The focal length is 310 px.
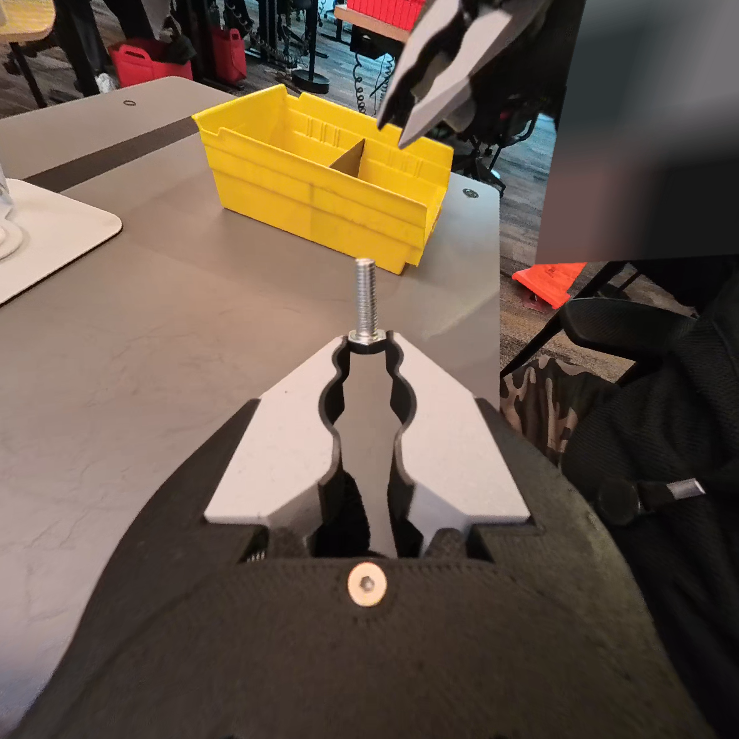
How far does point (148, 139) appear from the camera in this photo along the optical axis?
1.629 feet

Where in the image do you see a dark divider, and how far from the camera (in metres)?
(348, 159), 0.451 metres

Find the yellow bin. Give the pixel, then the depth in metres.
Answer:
(320,208), 0.380 metres

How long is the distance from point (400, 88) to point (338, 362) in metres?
0.28

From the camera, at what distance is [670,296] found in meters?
2.11

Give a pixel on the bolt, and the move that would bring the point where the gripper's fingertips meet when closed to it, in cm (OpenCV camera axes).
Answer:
(365,296), offset (-0.2, -1.4, -2.8)

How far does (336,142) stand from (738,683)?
66.1 cm

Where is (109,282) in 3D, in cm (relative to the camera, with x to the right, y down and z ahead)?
(-26.5, -8.9, 31.6)

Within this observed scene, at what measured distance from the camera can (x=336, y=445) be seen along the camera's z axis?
0.08m

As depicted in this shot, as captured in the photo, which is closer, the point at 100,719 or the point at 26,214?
the point at 100,719

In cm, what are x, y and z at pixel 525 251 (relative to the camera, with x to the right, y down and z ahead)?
(103.6, -78.4, 205.3)

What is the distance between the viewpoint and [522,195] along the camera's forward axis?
2615 millimetres

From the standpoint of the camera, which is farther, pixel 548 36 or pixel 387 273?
pixel 387 273

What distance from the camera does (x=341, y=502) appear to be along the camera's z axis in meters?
0.24

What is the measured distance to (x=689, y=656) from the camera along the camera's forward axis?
166mm

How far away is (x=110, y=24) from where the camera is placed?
2.77 m

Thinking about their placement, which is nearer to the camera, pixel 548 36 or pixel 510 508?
pixel 510 508

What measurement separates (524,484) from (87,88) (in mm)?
2927

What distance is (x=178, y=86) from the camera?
64.7 centimetres

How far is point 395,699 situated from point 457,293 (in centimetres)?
43.4
